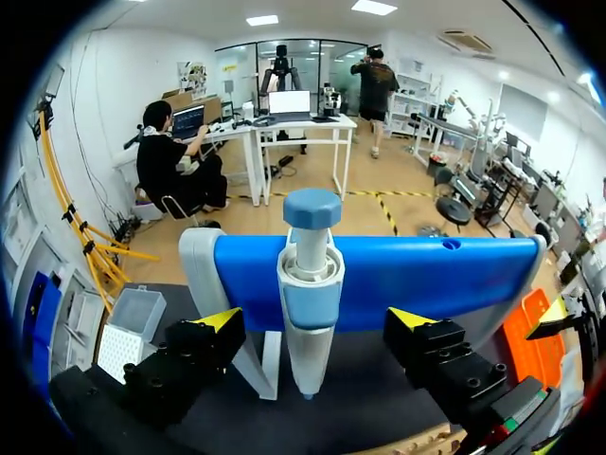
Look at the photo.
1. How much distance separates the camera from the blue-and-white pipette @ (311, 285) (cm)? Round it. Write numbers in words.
Six centimetres.
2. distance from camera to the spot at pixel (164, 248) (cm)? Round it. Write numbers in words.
One hundred forty-four centimetres.
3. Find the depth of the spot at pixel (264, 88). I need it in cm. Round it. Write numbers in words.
Two hundred fourteen centimetres.
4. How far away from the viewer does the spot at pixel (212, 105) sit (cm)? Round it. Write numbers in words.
Two hundred thirty-six centimetres.
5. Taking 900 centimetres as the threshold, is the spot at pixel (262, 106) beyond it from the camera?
No.
